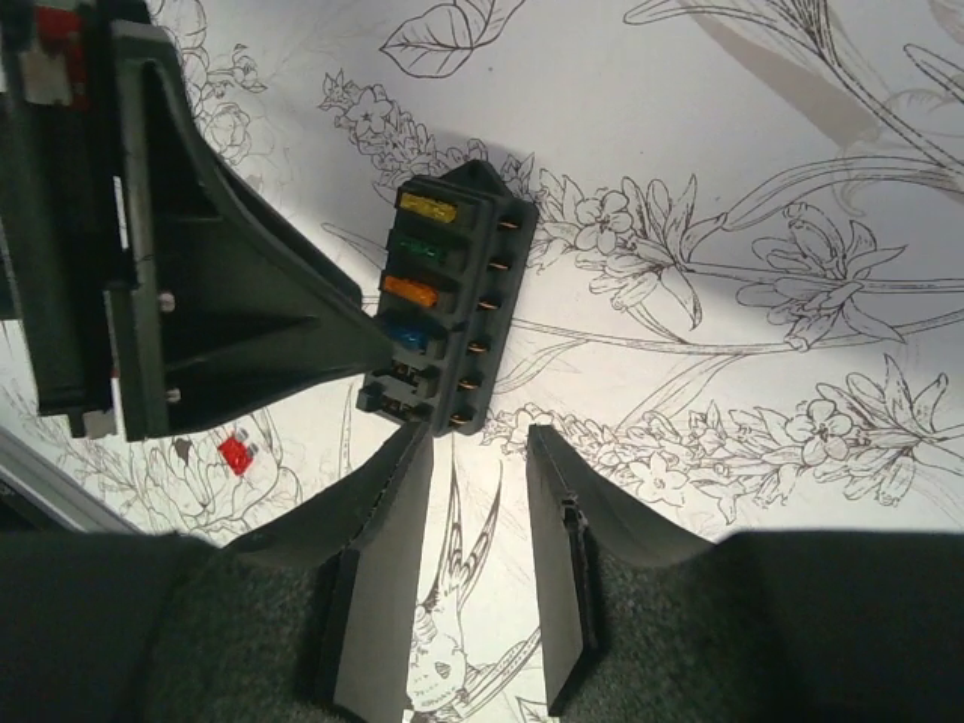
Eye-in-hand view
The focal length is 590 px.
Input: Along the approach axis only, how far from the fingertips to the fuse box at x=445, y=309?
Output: 2.7 in
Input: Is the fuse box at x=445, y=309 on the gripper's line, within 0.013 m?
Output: No
